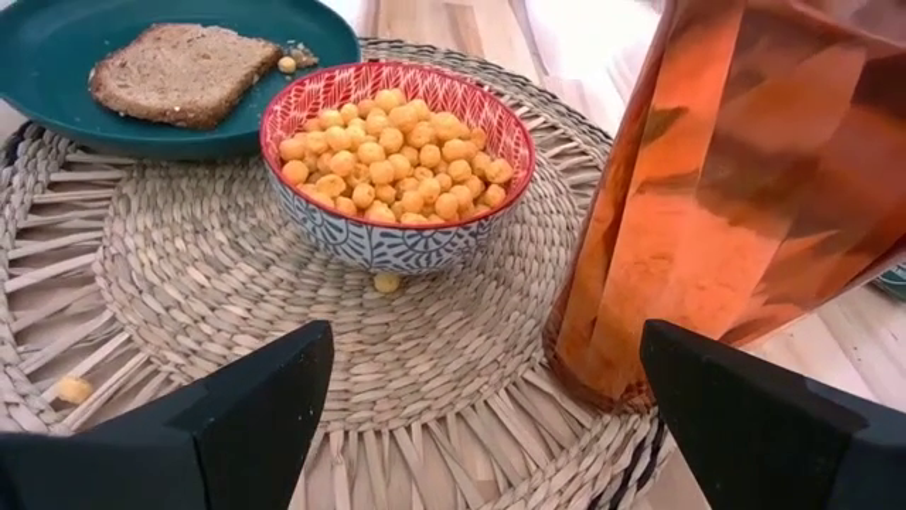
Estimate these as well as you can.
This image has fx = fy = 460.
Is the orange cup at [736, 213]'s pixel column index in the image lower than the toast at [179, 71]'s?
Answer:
no
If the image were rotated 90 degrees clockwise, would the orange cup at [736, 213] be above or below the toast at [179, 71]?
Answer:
below
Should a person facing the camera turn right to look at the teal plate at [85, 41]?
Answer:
yes
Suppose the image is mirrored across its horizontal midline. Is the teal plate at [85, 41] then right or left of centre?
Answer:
left
